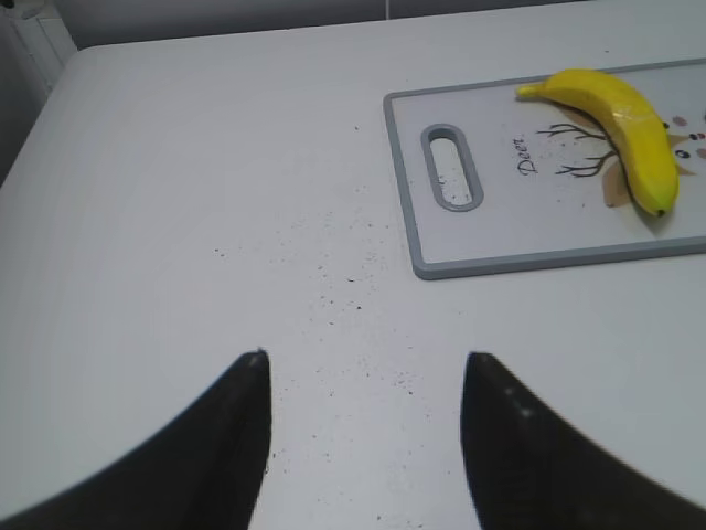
| Image up/down needed from the gripper axis for the banana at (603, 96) | up |
| the banana sideways correction (centimetres; positive means right) | +20.7 |
| the banana ahead of fingertips along the gripper's axis (centimetres) | 38.3 |
